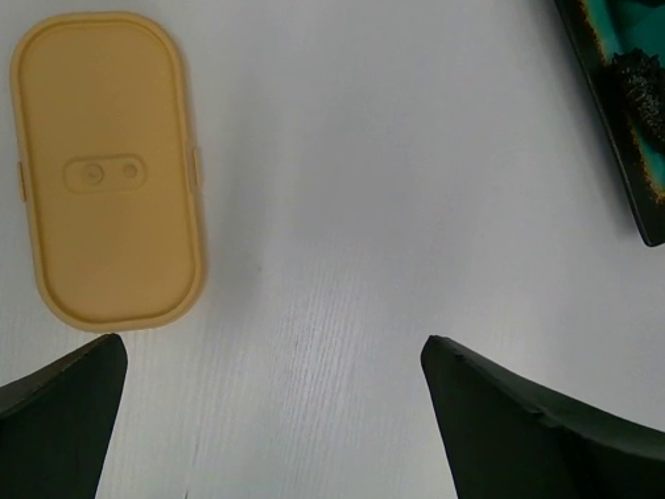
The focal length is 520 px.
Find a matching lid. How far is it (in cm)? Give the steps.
Position in the image: (107, 170)
Edge pixels: (93, 14), (126, 329)
Size in the image = sqrt((126 - 93)**2 + (329 - 14)**2) = 317 px
Physical size ~ 18.6 cm
Depth = focal length * physical size / size in the image = 520 * 18.6 / 317 = 30.5 cm
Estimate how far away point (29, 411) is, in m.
0.093
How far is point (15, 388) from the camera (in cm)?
10.1
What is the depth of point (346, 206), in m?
0.327
